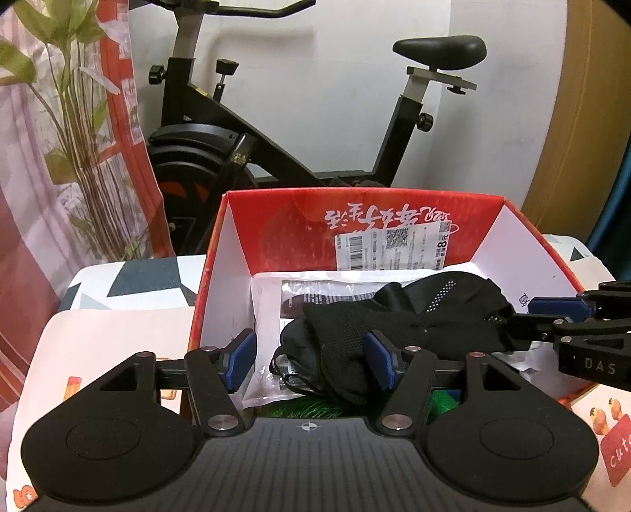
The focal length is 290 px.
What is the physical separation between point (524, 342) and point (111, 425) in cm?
25.2

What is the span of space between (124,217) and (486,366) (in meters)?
0.586

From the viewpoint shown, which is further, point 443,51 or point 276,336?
point 443,51

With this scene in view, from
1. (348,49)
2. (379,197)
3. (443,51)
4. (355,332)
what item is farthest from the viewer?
(348,49)

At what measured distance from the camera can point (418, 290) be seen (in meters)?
0.256

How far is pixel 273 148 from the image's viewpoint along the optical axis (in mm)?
706

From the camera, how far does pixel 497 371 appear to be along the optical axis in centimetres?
7.8

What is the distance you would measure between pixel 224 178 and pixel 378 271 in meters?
0.540

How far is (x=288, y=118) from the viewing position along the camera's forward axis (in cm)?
90.1

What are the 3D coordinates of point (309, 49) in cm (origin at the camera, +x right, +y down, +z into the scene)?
(-0.2, -68.3, 74.9)

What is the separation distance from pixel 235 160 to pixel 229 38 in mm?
460

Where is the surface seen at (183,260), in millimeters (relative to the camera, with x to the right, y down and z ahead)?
(-173, -8, 381)

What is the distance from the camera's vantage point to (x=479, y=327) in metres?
0.186

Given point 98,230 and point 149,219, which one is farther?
point 149,219

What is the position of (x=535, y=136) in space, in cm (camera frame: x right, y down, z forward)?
(52.4, -30.1, 48.6)

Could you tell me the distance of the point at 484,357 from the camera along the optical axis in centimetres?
8.8

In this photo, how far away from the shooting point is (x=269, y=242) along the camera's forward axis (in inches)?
11.26

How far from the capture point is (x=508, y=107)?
0.553m

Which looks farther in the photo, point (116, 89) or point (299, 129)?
point (299, 129)

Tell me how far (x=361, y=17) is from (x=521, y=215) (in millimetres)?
856

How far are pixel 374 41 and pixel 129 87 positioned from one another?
75.0 cm

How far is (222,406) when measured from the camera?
6.7cm

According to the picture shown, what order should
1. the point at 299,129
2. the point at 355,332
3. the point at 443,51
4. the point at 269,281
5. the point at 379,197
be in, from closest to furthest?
1. the point at 355,332
2. the point at 379,197
3. the point at 269,281
4. the point at 443,51
5. the point at 299,129
